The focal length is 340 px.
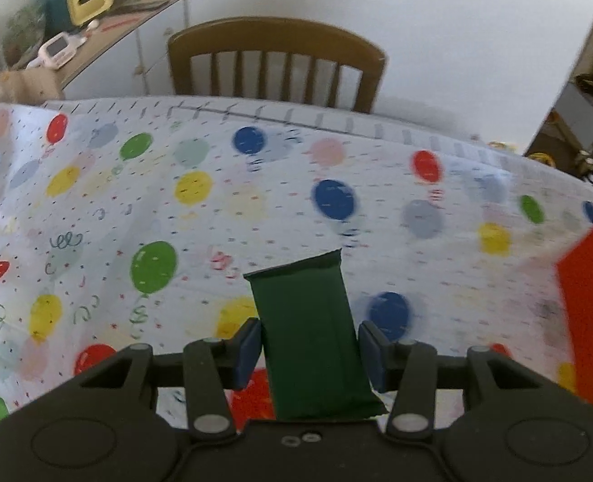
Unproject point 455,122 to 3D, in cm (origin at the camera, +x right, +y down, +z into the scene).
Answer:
(56.5, -42.8, 106.3)

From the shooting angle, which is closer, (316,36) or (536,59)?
(316,36)

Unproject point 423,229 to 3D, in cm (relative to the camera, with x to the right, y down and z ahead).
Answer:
(12.5, -1.2, 31.9)

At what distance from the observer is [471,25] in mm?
759

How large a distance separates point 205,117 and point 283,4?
682 mm

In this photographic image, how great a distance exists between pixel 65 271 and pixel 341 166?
304 mm

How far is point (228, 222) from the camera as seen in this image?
30.7 centimetres

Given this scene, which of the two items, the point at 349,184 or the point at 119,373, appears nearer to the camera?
the point at 119,373

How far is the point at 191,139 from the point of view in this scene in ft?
1.221

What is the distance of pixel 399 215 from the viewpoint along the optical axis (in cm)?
32.8

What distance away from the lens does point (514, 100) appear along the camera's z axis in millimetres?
926

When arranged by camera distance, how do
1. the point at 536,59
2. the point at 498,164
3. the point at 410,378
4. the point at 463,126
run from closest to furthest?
the point at 410,378 → the point at 498,164 → the point at 536,59 → the point at 463,126

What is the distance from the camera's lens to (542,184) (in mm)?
387

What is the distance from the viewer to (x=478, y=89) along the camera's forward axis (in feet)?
3.068

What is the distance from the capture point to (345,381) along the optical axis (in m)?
0.140

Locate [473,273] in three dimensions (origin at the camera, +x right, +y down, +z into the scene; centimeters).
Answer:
(17.0, 3.1, 29.2)

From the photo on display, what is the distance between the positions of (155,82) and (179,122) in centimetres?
53.0

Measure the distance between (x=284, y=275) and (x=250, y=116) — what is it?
29.8 centimetres

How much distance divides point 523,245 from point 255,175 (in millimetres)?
306

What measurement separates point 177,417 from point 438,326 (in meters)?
0.218

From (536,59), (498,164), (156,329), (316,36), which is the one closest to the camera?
(156,329)

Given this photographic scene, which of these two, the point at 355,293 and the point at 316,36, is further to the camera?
the point at 316,36

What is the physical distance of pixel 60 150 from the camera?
358 millimetres
